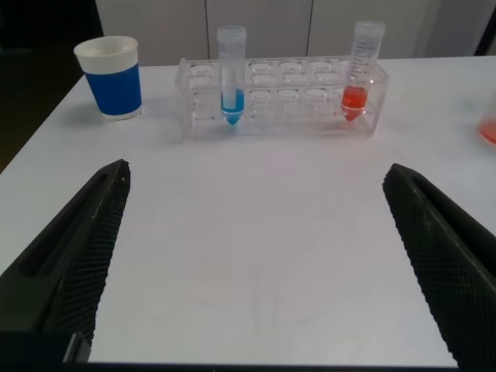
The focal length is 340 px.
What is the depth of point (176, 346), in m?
0.23
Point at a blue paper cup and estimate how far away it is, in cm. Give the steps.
Pixel: (120, 99)
Opposite edges: (104, 37), (110, 119)
Apparent size = sqrt((110 - 104)**2 + (119 - 37)**2) = 82 px
Real size ~ 10.8 cm
Depth = focal length * real size / apparent size = 340 * 10.8 / 82 = 44.8 cm
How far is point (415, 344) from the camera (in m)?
0.22
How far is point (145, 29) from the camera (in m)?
1.19
